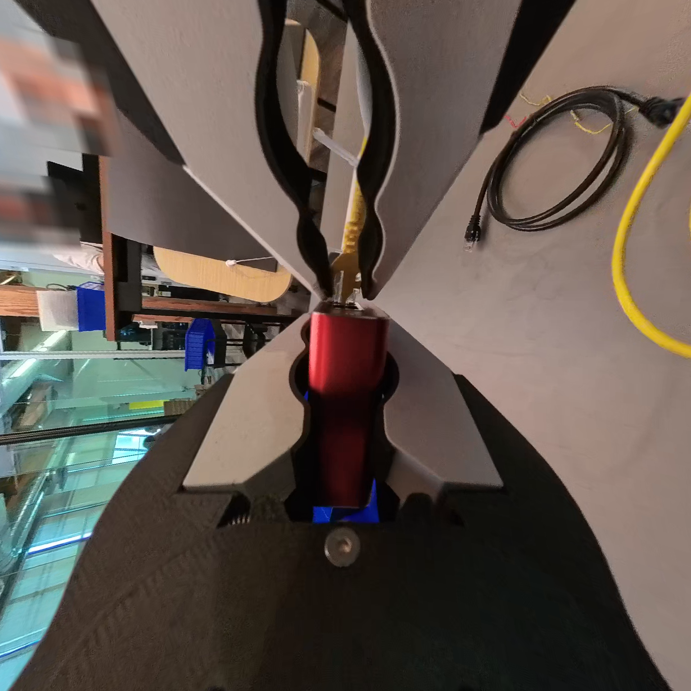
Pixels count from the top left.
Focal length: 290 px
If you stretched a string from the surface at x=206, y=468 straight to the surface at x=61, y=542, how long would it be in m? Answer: Just about 6.96 m.
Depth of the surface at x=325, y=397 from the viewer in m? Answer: The surface at x=325, y=397 sits about 0.09 m away.
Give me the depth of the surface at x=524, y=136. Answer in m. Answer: The surface at x=524, y=136 sits about 0.29 m away.
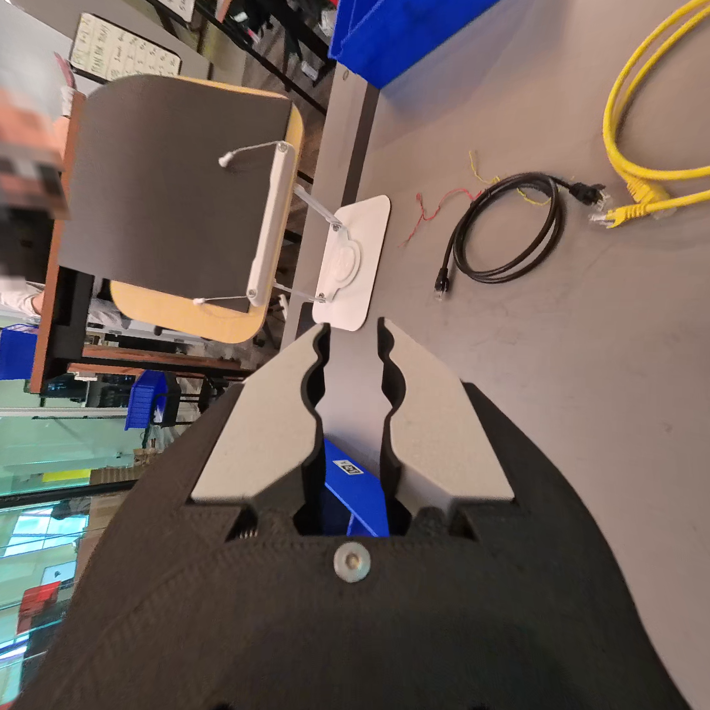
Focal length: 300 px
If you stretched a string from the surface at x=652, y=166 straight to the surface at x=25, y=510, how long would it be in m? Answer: Just about 6.15 m.
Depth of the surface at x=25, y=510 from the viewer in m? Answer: The surface at x=25, y=510 sits about 3.85 m away.
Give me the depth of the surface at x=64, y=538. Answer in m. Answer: The surface at x=64, y=538 sits about 4.06 m away.
